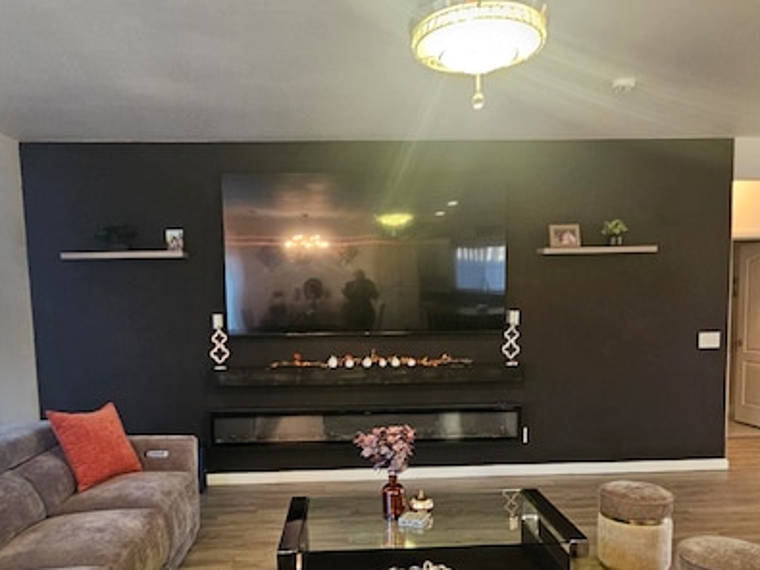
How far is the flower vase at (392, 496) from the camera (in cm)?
314.5
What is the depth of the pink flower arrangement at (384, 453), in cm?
314.3
